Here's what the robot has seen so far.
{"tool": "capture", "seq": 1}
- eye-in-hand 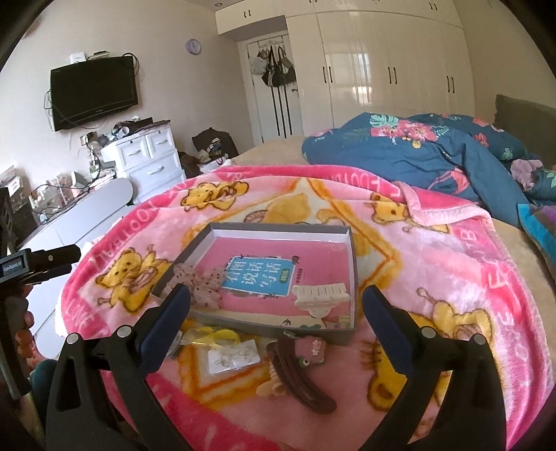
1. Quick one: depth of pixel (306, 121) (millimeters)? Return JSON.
{"value_mm": 2477}
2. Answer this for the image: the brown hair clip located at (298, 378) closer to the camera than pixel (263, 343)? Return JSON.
{"value": true}
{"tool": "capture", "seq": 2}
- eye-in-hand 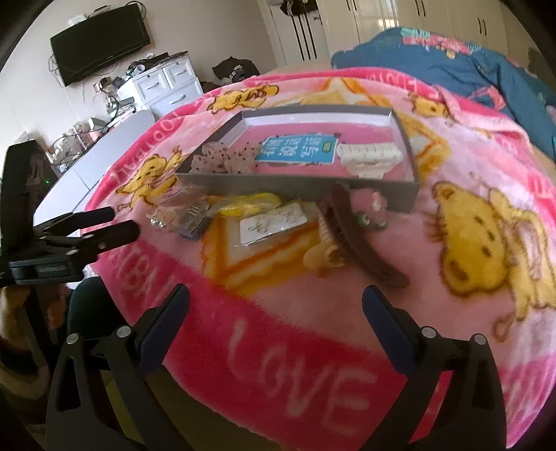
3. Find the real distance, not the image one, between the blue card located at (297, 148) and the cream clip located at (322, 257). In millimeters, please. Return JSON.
{"value_mm": 197}
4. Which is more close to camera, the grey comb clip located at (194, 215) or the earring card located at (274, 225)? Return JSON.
{"value": "earring card"}
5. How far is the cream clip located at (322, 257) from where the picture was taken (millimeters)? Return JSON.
{"value_mm": 170}
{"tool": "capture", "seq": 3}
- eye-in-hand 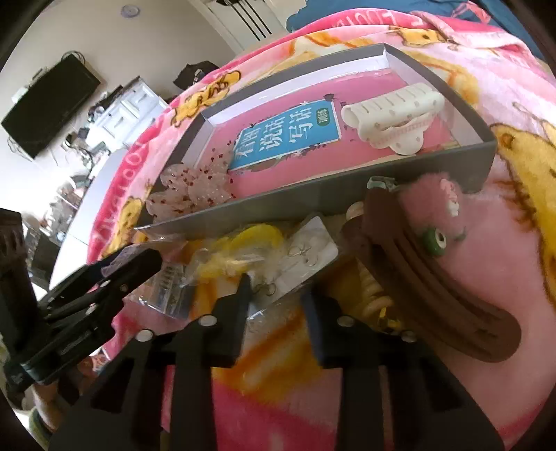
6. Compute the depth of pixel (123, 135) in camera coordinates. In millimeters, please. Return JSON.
{"value_mm": 1014}
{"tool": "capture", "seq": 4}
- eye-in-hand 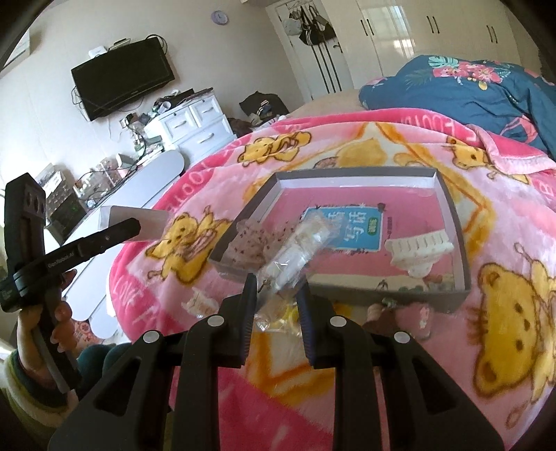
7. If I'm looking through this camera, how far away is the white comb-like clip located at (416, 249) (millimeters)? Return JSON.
{"value_mm": 179}
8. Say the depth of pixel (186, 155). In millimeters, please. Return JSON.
{"value_mm": 1317}
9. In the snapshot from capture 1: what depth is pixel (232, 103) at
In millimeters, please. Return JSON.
{"value_mm": 2720}
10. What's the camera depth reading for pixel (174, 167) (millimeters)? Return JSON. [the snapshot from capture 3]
{"value_mm": 218}
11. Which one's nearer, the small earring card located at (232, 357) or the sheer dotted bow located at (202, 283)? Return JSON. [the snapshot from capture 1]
{"value": "small earring card"}
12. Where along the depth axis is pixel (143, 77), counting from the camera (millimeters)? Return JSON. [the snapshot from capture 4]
{"value_mm": 1064}
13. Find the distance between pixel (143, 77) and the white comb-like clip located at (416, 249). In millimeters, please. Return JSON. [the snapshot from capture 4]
{"value_mm": 1859}
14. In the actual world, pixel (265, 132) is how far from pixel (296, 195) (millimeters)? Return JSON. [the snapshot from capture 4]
{"value_mm": 410}
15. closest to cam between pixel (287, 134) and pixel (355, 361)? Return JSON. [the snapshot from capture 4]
{"value": "pixel (355, 361)"}
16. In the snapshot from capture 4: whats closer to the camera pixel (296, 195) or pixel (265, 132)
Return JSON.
{"value": "pixel (296, 195)"}
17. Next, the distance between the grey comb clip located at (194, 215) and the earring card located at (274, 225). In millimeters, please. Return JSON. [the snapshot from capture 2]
{"value_mm": 97}
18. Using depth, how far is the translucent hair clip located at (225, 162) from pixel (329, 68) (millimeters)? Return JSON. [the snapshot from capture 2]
{"value_mm": 1031}
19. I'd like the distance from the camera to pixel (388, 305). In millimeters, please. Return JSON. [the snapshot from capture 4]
{"value_mm": 165}
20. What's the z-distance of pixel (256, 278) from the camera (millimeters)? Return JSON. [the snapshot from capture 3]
{"value_mm": 117}
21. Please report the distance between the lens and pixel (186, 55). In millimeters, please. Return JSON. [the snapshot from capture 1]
{"value_mm": 1672}
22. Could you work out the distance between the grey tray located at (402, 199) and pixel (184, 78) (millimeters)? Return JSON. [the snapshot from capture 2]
{"value_mm": 1719}
